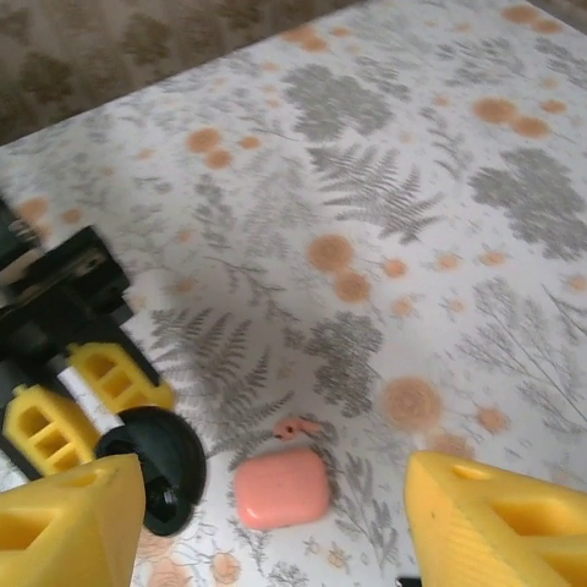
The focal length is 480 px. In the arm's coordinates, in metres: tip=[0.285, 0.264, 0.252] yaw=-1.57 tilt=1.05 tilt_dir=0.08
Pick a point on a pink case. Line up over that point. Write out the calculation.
Pink case: at (283, 489)
Spot straight below the gripper: (326, 573)
Gap right in the picture ≈ -0.022 m
Gap up in the picture ≈ 0.045 m
Picture right, in the arm's axes = (cos(yaw), sin(yaw)) = (cos(-1.57), sin(-1.57)) = (0.001, -1.000)
Picture up, in the arm's axes = (-sin(yaw), cos(yaw)) = (1.000, 0.001)
Move = gap right × picture right + gap up × picture up = -0.022 × (0.001, -1.000) + 0.045 × (1.000, 0.001) = (0.045, 0.022) m
New position = tip + move = (0.285, 0.264) + (0.045, 0.022) = (0.330, 0.286) m
Length of the move = √(0.045² + 0.022²) = 0.050 m
Already lined up (within 0.02 m)? 0.050 ≥ 0.02, so no
